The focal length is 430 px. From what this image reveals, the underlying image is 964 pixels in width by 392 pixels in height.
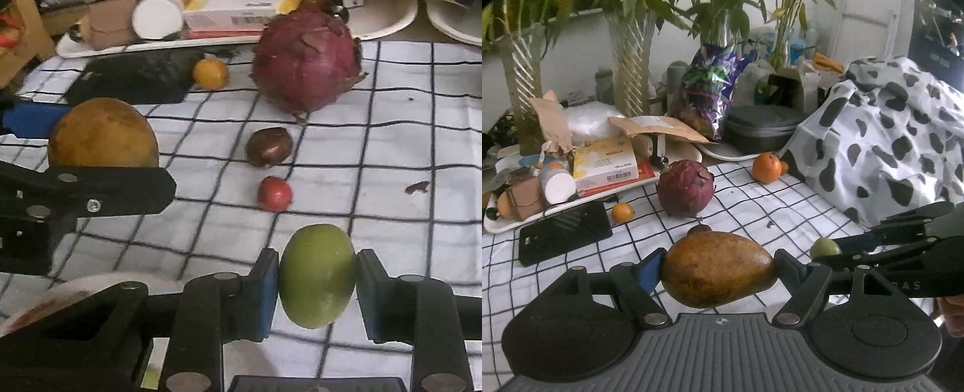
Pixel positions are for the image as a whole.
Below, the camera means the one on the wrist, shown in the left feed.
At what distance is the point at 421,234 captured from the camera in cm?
23.1

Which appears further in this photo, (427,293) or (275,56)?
(275,56)

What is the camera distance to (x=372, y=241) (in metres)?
0.238

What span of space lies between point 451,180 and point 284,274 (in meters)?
0.156

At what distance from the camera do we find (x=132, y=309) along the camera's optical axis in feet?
0.283

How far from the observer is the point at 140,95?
1.281ft

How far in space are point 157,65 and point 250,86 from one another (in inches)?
4.14

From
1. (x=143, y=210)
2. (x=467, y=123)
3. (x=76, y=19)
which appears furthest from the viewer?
(x=76, y=19)

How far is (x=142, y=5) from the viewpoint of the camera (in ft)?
1.343

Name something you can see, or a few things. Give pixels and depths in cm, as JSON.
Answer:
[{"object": "small red fruit", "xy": [274, 192], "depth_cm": 26.2}, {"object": "purple dragon fruit", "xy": [305, 60], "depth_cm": 27.6}, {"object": "small yellow-orange fruit", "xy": [209, 73], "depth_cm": 36.1}, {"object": "dark brown fruit", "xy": [268, 147], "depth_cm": 28.3}, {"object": "green fruit", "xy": [317, 275], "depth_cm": 13.7}]

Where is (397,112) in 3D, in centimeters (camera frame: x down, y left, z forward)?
(-6.0, -11.1, 29.5)

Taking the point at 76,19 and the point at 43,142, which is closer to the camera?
the point at 43,142

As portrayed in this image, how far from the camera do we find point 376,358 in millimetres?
196

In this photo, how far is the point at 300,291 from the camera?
13.9cm

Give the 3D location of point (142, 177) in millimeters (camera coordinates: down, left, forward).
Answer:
(-6, 38, 164)

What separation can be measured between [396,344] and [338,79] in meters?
0.178

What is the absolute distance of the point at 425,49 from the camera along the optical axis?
0.332m

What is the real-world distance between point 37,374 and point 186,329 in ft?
0.100
